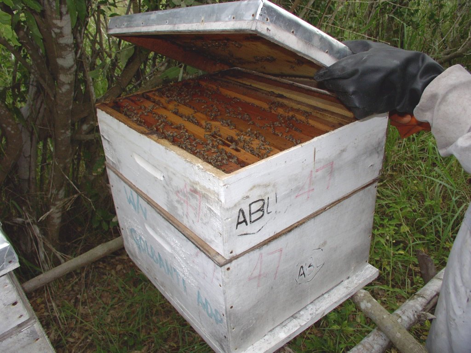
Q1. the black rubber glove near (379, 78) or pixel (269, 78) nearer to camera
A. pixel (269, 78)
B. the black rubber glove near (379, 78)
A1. B

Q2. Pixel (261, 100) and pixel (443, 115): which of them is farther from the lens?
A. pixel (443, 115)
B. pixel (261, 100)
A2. B

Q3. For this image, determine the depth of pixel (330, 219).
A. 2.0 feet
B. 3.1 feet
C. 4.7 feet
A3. C

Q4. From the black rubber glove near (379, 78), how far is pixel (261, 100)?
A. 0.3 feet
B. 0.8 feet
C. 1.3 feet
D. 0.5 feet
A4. C

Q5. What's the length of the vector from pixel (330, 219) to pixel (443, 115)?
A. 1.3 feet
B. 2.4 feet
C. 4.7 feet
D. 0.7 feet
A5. A

